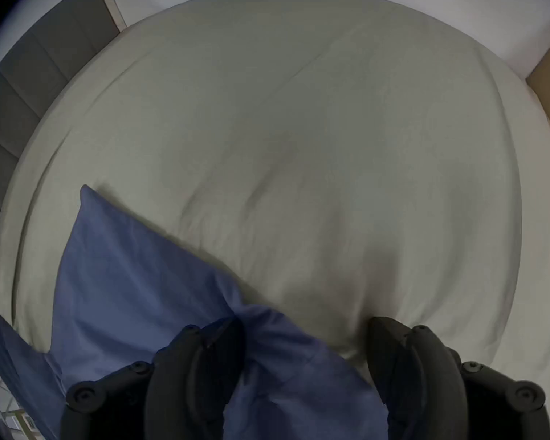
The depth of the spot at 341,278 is 8.7 centimetres.
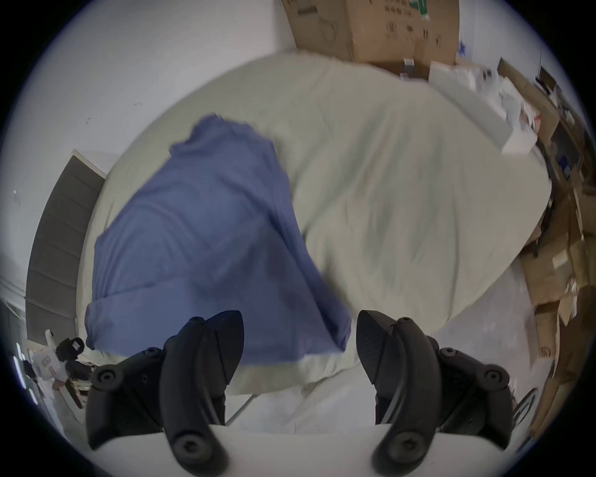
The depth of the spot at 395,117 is 22.6 centimetres.
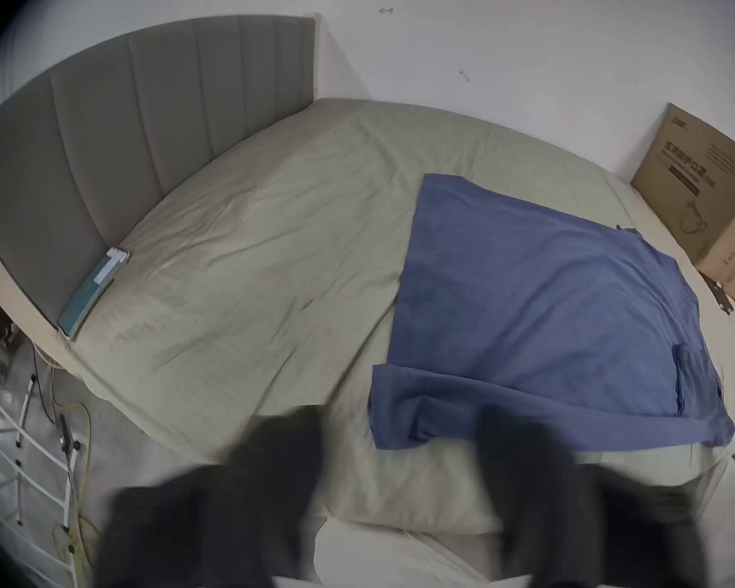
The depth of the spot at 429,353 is 23.6 centimetres.
